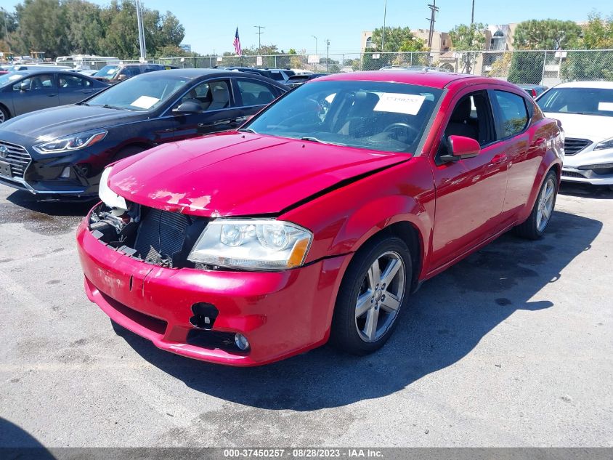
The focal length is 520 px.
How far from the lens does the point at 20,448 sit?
2.40 meters

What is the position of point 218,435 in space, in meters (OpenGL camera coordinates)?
(-0.42, -1.00, -2.52)

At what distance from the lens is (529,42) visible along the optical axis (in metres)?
62.0

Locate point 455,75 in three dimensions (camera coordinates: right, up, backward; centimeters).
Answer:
(122, 127, -426)

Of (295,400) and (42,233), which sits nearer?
(295,400)

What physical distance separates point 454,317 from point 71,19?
73.9 meters

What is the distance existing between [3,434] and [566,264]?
4673mm

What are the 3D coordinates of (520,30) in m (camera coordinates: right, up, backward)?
(25.76, 23.96, -62.51)

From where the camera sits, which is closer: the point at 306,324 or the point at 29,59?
the point at 306,324

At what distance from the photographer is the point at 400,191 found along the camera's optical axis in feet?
10.3

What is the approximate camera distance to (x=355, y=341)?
305 centimetres

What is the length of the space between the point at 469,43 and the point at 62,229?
57.7 meters

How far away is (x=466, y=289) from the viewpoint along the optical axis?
4.31 m

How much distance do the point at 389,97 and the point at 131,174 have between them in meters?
1.93

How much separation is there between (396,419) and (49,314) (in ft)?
8.26

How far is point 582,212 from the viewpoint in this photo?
6790 millimetres

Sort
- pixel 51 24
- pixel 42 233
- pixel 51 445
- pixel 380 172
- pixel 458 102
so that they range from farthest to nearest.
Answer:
pixel 51 24 → pixel 42 233 → pixel 458 102 → pixel 380 172 → pixel 51 445

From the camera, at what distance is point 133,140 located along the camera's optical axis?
19.8 feet

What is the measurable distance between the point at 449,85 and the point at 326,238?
1911 mm

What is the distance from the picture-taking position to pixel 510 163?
173 inches

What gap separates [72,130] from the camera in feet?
19.1

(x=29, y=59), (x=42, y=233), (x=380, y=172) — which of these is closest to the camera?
(x=380, y=172)

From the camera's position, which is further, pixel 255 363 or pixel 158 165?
pixel 158 165
